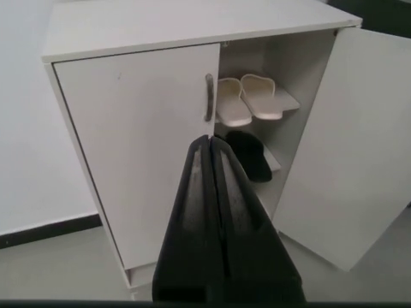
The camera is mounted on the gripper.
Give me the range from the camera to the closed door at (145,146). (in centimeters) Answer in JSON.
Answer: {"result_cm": 46.5}
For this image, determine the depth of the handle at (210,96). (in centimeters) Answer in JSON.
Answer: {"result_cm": 44.4}
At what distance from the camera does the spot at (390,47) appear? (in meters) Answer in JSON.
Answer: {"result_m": 0.445}
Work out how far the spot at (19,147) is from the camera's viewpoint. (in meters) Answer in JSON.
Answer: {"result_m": 0.678}
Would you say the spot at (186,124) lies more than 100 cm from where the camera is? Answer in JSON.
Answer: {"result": false}
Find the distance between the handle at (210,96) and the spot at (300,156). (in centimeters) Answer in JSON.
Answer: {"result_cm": 30.6}
